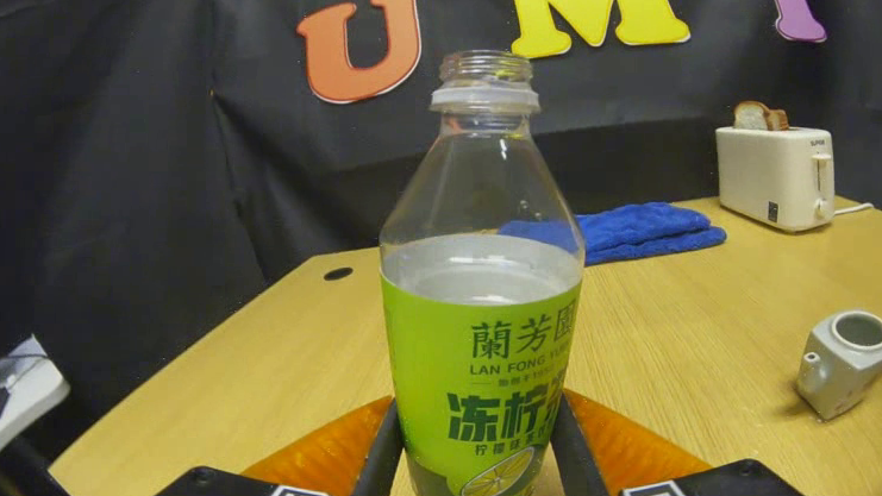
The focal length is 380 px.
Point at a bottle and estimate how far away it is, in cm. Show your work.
Location: (480, 230)
Endpoints: (382, 289), (579, 289)
Size in the image = 579 − 382 = 197 px
Physical size ≈ 5.3 cm
Depth = focal length × physical size / size in the image = 380 × 5.3 / 197 = 10.2 cm
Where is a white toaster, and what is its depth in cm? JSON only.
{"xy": [771, 162], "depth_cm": 38.3}
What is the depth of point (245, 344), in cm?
39.0
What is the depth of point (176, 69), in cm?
57.9
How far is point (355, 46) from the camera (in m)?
0.614
